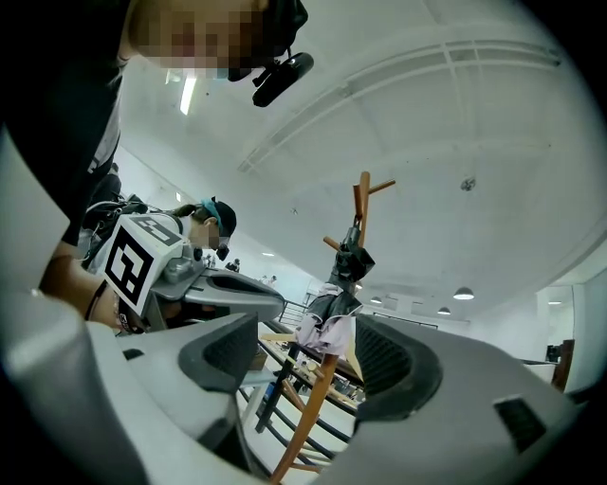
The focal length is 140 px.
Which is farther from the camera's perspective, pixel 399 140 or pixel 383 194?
pixel 383 194

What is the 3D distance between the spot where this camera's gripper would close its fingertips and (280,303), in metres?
0.054

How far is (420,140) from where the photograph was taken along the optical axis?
1424 mm

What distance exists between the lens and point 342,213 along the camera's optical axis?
3.590 metres

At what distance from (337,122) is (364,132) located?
429 mm

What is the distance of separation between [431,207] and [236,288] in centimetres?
342.1

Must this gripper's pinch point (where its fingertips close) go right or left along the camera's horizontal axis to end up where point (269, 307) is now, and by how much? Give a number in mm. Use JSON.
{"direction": "left", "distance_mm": 31}

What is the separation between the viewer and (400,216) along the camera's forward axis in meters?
2.841

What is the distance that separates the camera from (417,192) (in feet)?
7.114

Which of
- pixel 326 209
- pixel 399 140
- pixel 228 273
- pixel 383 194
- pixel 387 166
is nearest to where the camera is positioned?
pixel 228 273

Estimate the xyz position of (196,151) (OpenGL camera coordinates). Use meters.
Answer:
(-2.728, 2.334, -2.757)

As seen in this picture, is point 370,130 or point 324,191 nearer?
point 370,130

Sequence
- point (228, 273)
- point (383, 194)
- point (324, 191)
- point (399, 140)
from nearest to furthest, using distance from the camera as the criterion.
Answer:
point (228, 273)
point (399, 140)
point (383, 194)
point (324, 191)

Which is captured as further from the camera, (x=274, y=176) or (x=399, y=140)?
(x=274, y=176)

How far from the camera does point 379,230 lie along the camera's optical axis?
140.94 inches

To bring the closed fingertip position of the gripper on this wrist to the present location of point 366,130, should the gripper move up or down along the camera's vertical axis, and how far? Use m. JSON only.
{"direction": "up", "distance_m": 1.698}

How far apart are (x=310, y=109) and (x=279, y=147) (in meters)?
1.000

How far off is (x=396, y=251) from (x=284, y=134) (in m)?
4.190

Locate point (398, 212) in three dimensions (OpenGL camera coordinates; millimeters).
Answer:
(2065, 665, -2778)

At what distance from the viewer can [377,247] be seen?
4226 millimetres

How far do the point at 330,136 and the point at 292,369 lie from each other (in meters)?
2.872

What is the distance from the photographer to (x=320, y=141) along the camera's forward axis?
2115mm

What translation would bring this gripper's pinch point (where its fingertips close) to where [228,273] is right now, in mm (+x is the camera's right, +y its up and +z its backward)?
(-94, 13, -68)

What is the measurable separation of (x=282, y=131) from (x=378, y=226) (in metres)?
3.078

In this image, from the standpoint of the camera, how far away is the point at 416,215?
2.599 meters

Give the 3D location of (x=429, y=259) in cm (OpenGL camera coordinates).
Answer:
(362.6, -47.0, -338.8)

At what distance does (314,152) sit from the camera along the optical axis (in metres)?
2.364
